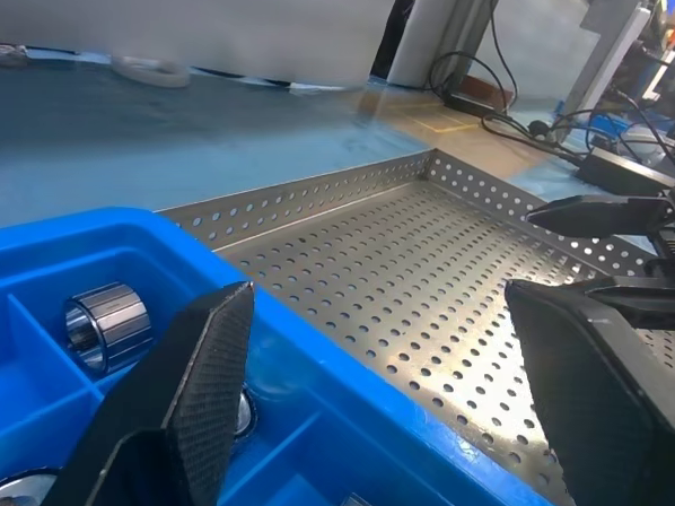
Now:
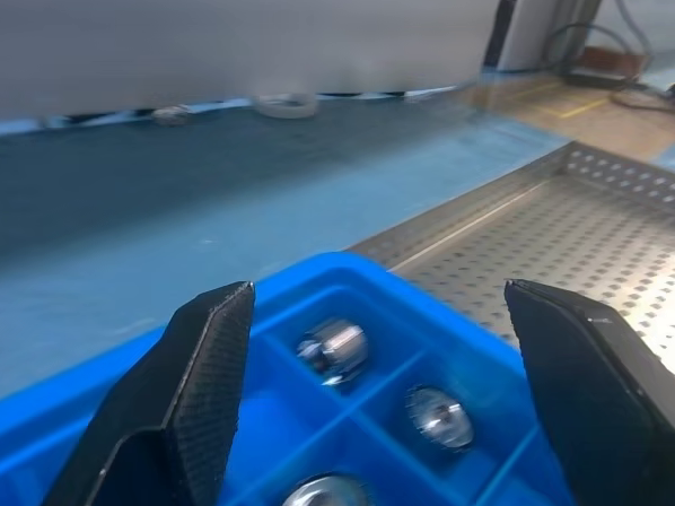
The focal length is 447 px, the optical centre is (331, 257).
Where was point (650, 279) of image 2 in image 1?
[482, 280]
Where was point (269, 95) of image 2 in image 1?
[134, 57]
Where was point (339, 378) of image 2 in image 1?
[104, 354]
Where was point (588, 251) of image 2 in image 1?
[432, 250]
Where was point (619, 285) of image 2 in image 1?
[453, 283]
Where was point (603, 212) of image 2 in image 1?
[454, 218]
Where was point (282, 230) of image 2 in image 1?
[100, 192]
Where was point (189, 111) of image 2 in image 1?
[27, 55]
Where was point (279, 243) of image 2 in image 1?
[91, 204]
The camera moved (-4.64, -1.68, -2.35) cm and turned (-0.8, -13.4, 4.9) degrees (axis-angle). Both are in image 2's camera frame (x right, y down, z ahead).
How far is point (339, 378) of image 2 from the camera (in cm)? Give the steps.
Same point in image 1: (104, 354)
Lens distortion: small
Without the rotation = (104, 354) rotated by (0.8, 13.4, -4.9) degrees = (232, 353)
Parallax in x = 232 - 339 = -107 px
Pixels from centre = 232 - 331 = -99 px
Depth = (focal length * move right - pixels from centre * move ahead) / parallax = (447 * (-4.64) - (-99) * (-2.35)) / (-107) = (-2074.08 - 232.65) / (-107) = -2306.73 / (-107) = 21.6 cm
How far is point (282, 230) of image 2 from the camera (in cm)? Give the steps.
Same point in image 1: (100, 192)
Lens distortion: small
Without the rotation = (100, 192) rotated by (0.8, 13.4, -4.9) degrees = (215, 206)
Parallax in x = 215 - 282 = -67 px
Pixels from centre = 215 - 331 = -116 px
Depth = (focal length * move right - pixels from centre * move ahead) / parallax = (447 * (-4.64) - (-116) * (-2.35)) / (-67) = (-2074.08 - 272.6) / (-67) = -2346.68 / (-67) = 35.0 cm
